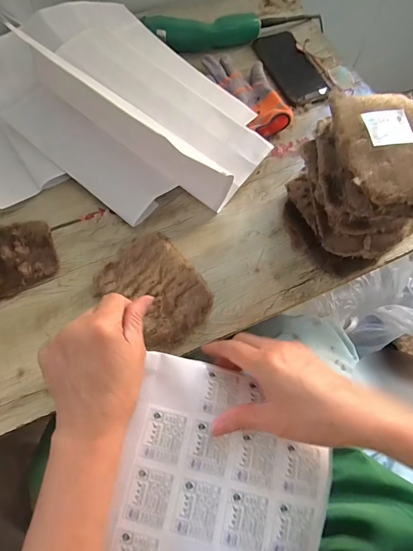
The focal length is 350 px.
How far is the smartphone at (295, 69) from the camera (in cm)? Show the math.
Opposite edges: (268, 35), (316, 103)
Actual size across the view ≈ 13.9 cm
Size in the image = √((316 - 268)² + (103 - 35)²) = 83 px
Distance = focal length × actual size / size in the image = 350 × 13.9 / 83 = 58.6 cm
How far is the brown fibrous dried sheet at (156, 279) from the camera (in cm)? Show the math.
Opposite edges: (118, 250), (197, 328)
Actual size across the view ≈ 13.1 cm
Size in the image = √((197 - 118)² + (328 - 250)²) = 111 px
Distance = focal length × actual size / size in the image = 350 × 13.1 / 111 = 41.3 cm
